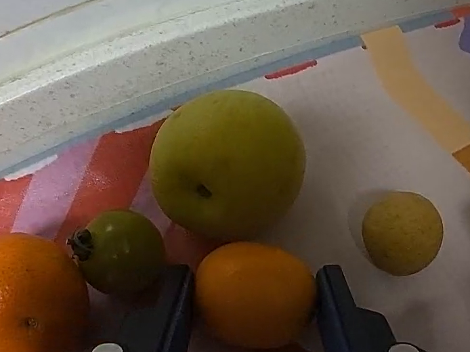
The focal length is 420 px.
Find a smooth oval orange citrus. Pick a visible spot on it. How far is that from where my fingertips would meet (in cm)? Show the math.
Where the fingertips would meet: at (253, 280), depth ≈ 13.1 cm
Smooth oval orange citrus: at (254, 295), depth ≈ 10.2 cm
Ahead = object depth - fingertip depth = 10.2 - 13.1 = -2.9 cm
Right of the fingertips ≈ 0.0 cm
Down from the fingertips ≈ -0.3 cm
Straight-line distance = √(ahead² + right² + down²) = √((-2.9)² + 0.0² + (-0.3)²) = 2.9 cm
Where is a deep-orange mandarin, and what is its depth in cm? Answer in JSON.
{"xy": [24, 300], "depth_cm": 9.6}
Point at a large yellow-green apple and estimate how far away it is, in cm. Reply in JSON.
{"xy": [227, 163], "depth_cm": 11.4}
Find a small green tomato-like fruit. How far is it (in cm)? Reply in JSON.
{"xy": [122, 251], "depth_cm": 11.8}
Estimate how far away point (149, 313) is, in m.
0.090
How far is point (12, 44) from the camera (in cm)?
13.4
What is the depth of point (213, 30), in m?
0.158
